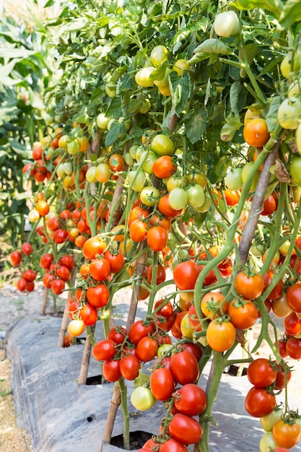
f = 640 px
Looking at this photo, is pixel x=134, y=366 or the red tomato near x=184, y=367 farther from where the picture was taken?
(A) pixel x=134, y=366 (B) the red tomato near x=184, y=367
(A) pixel x=134, y=366
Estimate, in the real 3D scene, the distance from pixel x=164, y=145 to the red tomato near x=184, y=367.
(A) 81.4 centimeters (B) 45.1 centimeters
(B) 45.1 centimeters
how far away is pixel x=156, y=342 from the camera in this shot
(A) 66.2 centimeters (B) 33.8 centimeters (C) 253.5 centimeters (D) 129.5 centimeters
(D) 129.5 centimeters
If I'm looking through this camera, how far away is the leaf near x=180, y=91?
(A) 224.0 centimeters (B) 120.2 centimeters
(B) 120.2 centimeters
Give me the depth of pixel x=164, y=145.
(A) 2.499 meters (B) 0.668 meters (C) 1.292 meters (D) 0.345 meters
(C) 1.292 meters
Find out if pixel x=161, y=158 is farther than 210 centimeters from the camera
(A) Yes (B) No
(B) No
